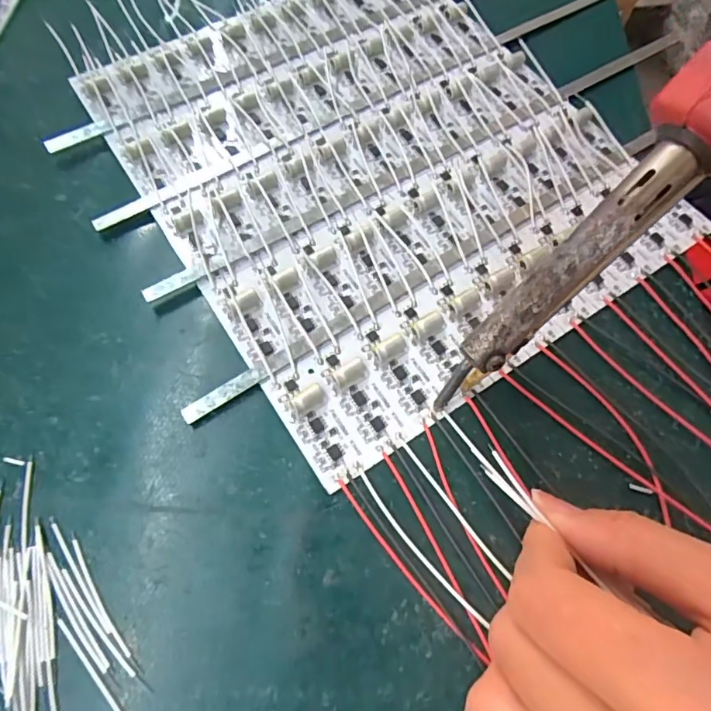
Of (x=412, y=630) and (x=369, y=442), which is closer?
(x=412, y=630)

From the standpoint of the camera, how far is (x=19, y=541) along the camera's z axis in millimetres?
167

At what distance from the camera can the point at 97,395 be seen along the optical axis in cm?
18.8

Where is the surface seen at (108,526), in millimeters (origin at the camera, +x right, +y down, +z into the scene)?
(-81, 56, 170)

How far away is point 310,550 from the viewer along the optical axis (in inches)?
6.59

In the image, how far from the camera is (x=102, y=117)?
0.23 m

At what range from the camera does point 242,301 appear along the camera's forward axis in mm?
196

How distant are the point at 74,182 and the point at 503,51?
218 mm

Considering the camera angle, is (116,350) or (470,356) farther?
(116,350)

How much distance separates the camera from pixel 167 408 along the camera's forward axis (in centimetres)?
18.7

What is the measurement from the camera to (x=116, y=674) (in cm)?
15.4

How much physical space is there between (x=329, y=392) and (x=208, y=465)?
0.05 m

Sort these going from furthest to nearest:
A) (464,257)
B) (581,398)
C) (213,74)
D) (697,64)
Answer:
(213,74), (464,257), (581,398), (697,64)

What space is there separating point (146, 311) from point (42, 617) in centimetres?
10.7

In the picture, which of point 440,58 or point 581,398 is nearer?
point 581,398

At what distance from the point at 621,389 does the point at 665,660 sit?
10.7cm

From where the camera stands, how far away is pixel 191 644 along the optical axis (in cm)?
15.7

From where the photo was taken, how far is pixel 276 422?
18.3 centimetres

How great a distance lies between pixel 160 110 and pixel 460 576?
23.5cm

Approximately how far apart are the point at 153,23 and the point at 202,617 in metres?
0.29

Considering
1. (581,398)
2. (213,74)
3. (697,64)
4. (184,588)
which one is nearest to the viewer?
(697,64)

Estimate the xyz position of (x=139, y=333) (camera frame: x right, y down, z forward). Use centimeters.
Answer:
(-8.4, -0.9, 19.8)

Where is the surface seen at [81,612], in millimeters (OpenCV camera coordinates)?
(-84, 78, 160)
